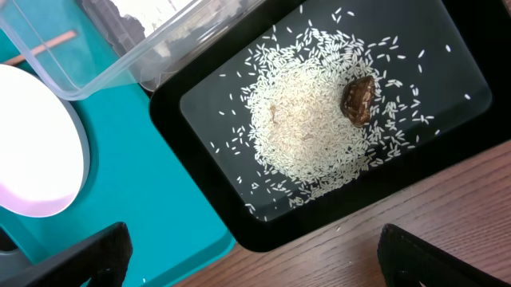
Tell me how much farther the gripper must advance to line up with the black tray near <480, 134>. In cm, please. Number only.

12.5

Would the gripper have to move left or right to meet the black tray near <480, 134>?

right

